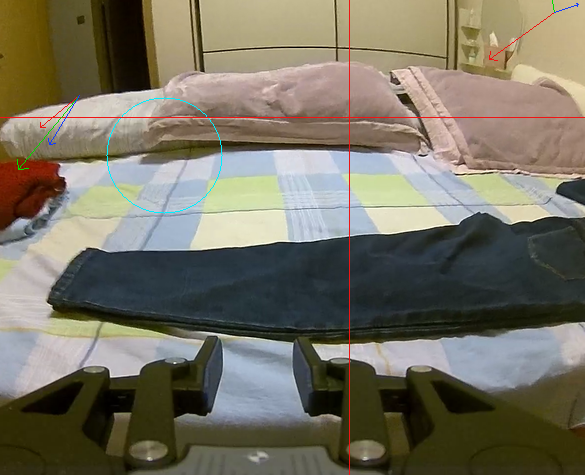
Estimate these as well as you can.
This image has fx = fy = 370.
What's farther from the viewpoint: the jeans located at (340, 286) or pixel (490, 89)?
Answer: pixel (490, 89)
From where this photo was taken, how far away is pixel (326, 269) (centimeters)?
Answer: 45.1 centimeters
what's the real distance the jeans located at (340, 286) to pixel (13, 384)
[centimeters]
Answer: 37.2 centimeters
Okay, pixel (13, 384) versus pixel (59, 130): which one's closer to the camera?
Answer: pixel (13, 384)
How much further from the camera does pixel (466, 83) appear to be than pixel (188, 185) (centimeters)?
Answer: 27.3 centimeters
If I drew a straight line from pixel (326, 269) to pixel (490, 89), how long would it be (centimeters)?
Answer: 100.1 centimeters
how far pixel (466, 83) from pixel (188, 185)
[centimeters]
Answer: 91.5 centimeters
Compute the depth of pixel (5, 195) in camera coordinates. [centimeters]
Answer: 53.8 centimeters
